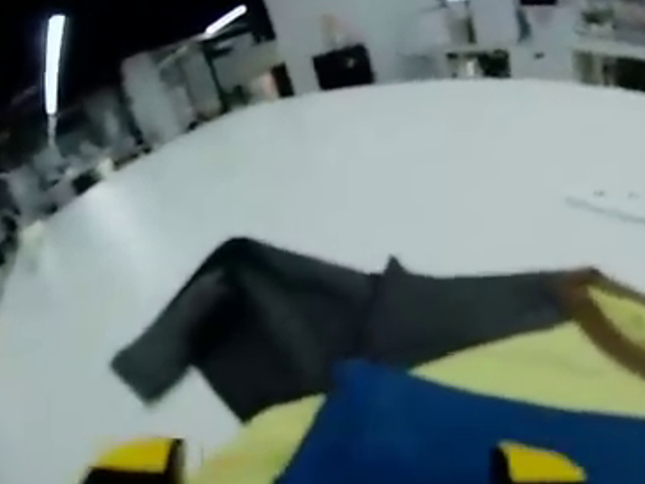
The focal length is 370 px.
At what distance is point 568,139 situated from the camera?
39.9 cm

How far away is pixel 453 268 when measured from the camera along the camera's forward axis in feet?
0.829

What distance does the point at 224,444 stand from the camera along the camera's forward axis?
0.582 ft

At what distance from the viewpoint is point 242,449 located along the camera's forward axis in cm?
16.7

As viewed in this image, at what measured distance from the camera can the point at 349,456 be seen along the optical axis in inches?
5.83

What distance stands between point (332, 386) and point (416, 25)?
264.9 centimetres

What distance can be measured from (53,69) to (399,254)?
5725 millimetres

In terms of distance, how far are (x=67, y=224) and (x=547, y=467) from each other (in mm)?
1154

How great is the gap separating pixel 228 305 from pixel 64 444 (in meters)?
0.176

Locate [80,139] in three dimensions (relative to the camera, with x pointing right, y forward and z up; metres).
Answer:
(-3.486, 4.405, 1.562)

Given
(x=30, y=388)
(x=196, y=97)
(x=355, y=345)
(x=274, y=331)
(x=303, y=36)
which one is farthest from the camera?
(x=196, y=97)

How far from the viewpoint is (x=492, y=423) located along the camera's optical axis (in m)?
0.141

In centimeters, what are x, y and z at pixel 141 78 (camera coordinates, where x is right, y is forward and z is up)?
(-271.3, 475.6, 253.7)

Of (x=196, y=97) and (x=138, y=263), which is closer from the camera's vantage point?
(x=138, y=263)

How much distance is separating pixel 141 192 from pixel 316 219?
605 millimetres

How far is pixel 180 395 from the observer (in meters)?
0.221

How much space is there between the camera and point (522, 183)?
329 millimetres

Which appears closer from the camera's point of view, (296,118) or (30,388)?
(30,388)

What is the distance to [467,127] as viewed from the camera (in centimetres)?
52.1

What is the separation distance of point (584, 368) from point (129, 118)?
5886mm

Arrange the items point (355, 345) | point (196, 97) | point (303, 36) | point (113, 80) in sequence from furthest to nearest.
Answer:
1. point (196, 97)
2. point (113, 80)
3. point (303, 36)
4. point (355, 345)

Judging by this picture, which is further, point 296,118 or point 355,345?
point 296,118

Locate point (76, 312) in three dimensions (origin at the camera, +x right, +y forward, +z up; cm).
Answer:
(-30.3, 37.9, -7.9)
